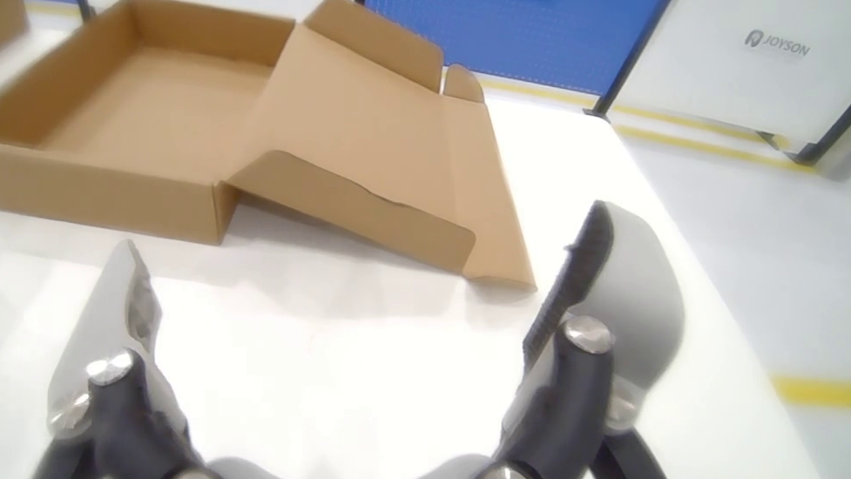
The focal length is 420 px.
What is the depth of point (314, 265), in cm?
33.8
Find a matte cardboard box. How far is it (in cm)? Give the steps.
Position in the image: (165, 110)
Opposite edges: (12, 83), (497, 150)
Size in the image = √((497 − 12)² + (150 − 83)²) = 490 px
Real size ≈ 48.9 cm
Depth = focal length × real size / size in the image = 420 × 48.9 / 490 = 41.9 cm
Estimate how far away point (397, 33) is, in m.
0.529
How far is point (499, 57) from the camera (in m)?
2.366
